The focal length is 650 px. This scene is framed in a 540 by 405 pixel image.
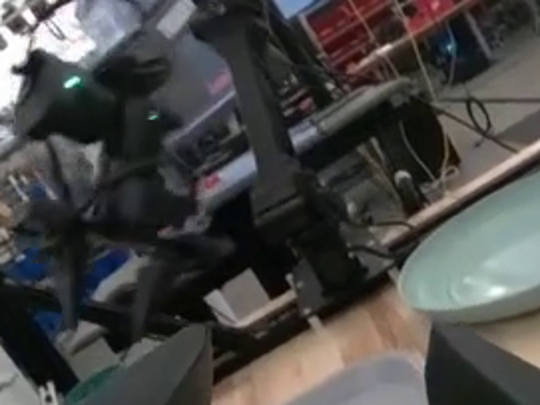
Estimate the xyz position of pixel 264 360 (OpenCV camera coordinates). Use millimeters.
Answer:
(-7, 194, 773)

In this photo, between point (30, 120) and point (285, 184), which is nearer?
point (30, 120)

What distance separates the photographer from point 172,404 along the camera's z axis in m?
0.074

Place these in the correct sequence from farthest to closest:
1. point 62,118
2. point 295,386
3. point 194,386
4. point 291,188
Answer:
point 291,188, point 295,386, point 62,118, point 194,386

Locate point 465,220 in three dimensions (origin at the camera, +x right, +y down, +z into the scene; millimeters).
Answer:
(216, 21, 706)

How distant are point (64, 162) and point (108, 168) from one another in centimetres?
3.9

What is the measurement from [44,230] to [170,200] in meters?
0.104

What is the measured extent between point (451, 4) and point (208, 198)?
13.327 ft

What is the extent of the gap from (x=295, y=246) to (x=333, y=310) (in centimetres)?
9.1

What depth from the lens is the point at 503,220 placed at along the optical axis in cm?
68.6

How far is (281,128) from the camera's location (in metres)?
0.785

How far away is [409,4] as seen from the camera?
474.0 cm

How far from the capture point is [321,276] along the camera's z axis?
0.781m

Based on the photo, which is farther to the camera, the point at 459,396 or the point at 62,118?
the point at 62,118

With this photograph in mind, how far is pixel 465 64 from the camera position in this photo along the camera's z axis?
483.3cm

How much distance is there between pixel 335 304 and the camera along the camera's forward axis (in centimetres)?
76.4

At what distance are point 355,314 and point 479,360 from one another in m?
0.666

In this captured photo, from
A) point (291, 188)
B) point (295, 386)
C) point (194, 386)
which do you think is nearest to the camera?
point (194, 386)

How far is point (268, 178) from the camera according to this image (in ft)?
2.490

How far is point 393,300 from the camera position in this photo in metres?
0.715

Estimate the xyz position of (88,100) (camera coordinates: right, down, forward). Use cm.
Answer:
(-15.3, -8.5, 54.3)

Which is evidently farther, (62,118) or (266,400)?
(266,400)

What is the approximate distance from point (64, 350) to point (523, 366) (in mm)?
799
